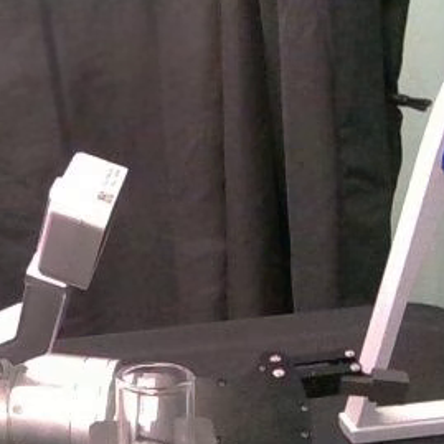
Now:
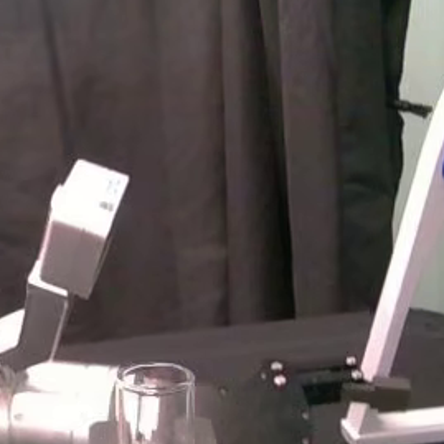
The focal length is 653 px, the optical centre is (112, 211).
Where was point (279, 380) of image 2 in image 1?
[278, 373]
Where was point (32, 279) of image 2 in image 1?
[30, 272]
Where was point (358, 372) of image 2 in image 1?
[357, 364]
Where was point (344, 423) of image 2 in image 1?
[342, 416]
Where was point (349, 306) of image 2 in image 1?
[346, 300]
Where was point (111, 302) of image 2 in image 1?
[109, 296]
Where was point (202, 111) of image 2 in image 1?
[200, 105]
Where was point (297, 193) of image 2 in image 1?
[296, 187]
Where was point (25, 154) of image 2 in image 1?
[23, 148]
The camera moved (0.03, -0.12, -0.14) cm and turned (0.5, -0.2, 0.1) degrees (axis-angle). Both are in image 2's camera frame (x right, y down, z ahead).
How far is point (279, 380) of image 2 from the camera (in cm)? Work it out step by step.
Match in image 1: (278, 373)
Lens distortion: small
Corrected for the turn = (278, 373) rotated by (-0.5, 0.2, -0.1) degrees = (281, 379)
Shift in x = 281 - 279 = 2 px, too small to triangulate
Estimated depth ≈ 34.3 cm
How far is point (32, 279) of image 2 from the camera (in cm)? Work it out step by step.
Match in image 1: (30, 272)
Lens distortion: small
Corrected for the turn = (30, 272) rotated by (-0.5, 0.2, -0.1) degrees = (32, 278)
Shift in y = 278 - 279 = -1 px, too small to triangulate
Estimated depth ≈ 27.6 cm
